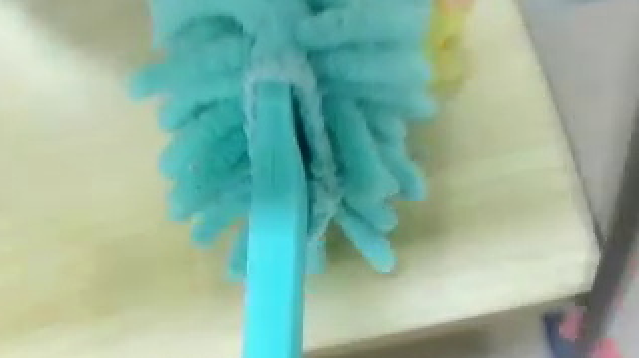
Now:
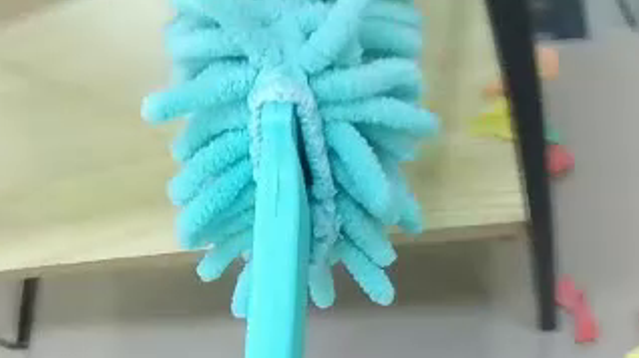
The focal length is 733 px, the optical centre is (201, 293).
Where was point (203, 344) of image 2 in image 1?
out of view
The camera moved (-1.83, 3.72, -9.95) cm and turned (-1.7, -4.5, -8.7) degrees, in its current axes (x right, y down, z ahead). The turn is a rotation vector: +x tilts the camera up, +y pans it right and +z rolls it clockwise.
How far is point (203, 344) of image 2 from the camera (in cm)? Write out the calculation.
In image 1: out of view, so can't triangulate
Estimated depth ~ 51.8 cm
